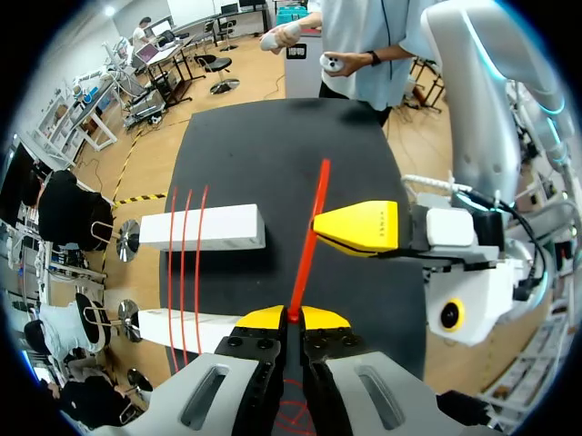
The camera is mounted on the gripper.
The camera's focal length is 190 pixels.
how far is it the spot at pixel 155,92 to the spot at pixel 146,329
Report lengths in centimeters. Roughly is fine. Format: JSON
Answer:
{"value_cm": 254}
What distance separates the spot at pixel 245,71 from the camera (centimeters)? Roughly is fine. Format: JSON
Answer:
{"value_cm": 193}
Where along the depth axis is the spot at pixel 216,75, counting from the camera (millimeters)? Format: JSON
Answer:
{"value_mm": 1927}
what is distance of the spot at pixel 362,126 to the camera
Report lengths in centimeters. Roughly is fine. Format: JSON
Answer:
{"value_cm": 56}
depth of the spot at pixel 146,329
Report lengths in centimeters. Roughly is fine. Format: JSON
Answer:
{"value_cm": 26}
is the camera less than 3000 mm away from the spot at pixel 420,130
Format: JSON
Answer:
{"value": true}
